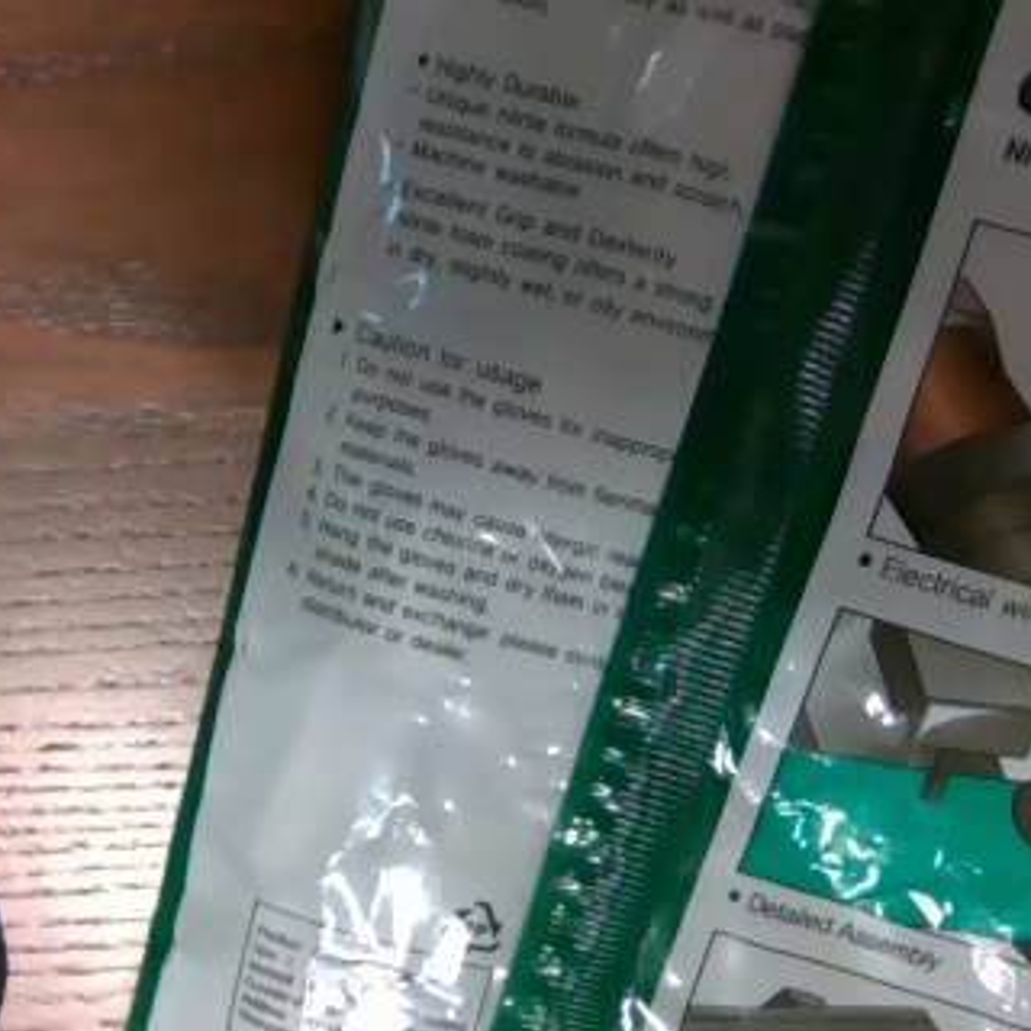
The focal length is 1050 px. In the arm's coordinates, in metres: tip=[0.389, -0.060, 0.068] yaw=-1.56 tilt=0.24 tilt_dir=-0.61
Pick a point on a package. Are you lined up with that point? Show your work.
Package: pixel (639, 819)
Going straight down, the gripper lands at: (466, 763)
Offset right in the image ≈ 0.022 m
Offset up in the image ≈ -0.007 m
Image right, in the arm's axes = (cos(yaw), sin(yaw)) = (cos(-1.56), sin(-1.56)) = (0.011, -1.000)
Image up, in the arm's axes = (-sin(yaw), cos(yaw)) = (1.000, 0.011)
Move = offset right · image right + offset up · image up = 0.022 · (0.011, -1.000) + (-0.007) · (1.000, 0.011) = (-0.007, -0.022) m
Target = tip + move = (0.389, -0.060) + (-0.007, -0.022) = (0.382, -0.082) m
Length of the move = √((-0.007)² + (-0.022)²) = 0.023 m
Lined up (within 0.02 m)? 0.023 ≥ 0.02, so no
